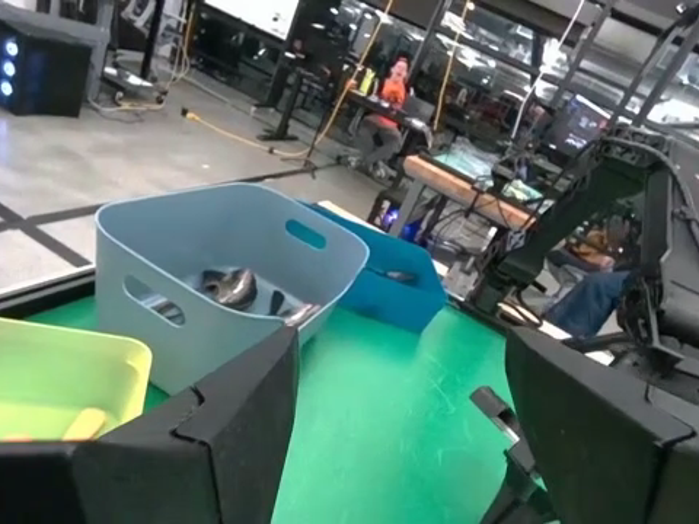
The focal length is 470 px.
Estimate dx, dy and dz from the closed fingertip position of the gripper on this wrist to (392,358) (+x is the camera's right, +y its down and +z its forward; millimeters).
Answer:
(41, 100, 476)

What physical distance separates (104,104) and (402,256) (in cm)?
345.8

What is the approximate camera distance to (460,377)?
0.61 meters

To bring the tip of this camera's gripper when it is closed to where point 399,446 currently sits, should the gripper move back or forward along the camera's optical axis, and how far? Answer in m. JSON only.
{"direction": "forward", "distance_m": 0.345}

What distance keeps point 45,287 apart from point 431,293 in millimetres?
483

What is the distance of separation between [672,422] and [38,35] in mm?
3343

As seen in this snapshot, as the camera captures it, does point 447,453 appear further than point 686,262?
Yes

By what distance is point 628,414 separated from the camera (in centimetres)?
6.4

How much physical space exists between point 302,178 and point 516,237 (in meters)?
3.23

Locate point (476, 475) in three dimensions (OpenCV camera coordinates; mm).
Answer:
(126, 210, 458)

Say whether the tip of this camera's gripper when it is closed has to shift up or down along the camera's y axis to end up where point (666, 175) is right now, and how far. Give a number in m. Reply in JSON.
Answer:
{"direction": "up", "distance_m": 0.107}

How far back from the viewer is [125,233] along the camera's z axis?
16.42 inches

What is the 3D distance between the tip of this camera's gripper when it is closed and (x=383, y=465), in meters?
0.35

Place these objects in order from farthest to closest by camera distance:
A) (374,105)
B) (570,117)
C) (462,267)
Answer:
(374,105)
(570,117)
(462,267)

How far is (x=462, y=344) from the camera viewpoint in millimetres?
695

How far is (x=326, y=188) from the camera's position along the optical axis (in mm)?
3864

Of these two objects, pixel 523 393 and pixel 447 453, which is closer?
pixel 523 393

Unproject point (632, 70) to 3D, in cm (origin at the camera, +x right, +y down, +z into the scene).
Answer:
(262.3, -177.3, 428.3)

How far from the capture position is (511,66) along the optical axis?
4462 mm

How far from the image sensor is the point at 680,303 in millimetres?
367

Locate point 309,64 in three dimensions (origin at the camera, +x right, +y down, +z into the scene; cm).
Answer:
(-33.5, -165.6, 397.4)

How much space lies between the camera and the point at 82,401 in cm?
34.7

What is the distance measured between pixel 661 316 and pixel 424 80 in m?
4.59

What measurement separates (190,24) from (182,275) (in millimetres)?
5229

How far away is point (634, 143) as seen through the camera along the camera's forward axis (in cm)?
51.2

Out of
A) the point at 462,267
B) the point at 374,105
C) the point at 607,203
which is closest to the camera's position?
the point at 607,203

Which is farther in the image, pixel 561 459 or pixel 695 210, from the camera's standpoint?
pixel 695 210
